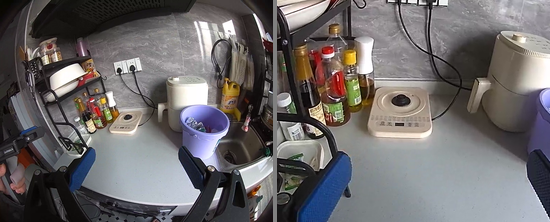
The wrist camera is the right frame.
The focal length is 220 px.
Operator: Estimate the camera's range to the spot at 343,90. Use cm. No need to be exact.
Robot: 56 centimeters.
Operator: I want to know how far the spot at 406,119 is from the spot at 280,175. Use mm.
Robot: 352 millimeters.
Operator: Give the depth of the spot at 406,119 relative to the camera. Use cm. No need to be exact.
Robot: 60 centimeters.
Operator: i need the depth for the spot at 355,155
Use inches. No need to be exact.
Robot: 20 inches.
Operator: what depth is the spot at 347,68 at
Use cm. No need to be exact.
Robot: 58 centimeters.
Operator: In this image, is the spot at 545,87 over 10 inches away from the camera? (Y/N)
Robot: Y.
